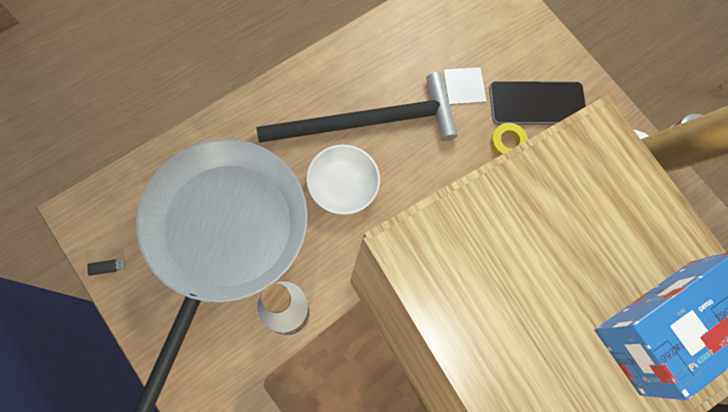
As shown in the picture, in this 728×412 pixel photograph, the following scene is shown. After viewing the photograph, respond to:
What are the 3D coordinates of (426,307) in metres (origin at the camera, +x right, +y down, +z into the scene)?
(0.058, 0.095, 0.516)

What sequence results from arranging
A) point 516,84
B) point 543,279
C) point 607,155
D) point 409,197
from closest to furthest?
point 543,279, point 607,155, point 409,197, point 516,84

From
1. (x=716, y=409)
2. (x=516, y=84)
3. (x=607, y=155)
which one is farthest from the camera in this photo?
(x=716, y=409)

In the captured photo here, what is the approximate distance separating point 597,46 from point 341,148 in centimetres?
141.8

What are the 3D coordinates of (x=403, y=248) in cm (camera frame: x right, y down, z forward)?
(3.7, 4.1, 53.0)

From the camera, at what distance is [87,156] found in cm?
167.7

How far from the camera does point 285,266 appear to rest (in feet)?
2.566

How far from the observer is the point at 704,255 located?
549mm

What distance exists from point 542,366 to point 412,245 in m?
0.163

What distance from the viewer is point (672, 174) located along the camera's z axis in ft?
2.970

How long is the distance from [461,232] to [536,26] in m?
0.582

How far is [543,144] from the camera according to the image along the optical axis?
57.0cm

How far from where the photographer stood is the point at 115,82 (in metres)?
1.749

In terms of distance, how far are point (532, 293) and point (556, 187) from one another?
0.368 ft

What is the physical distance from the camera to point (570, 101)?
0.920 metres

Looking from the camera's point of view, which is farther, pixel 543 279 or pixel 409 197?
pixel 409 197

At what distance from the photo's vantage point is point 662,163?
61.5cm

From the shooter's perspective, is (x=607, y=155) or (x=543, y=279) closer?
(x=543, y=279)

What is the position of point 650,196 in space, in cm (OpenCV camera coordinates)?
(29.0, -0.9, 56.2)

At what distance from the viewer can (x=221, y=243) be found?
821 millimetres

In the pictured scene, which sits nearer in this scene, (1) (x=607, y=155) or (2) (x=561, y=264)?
(2) (x=561, y=264)

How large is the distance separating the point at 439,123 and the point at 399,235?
1.285 ft

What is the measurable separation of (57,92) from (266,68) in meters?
0.649
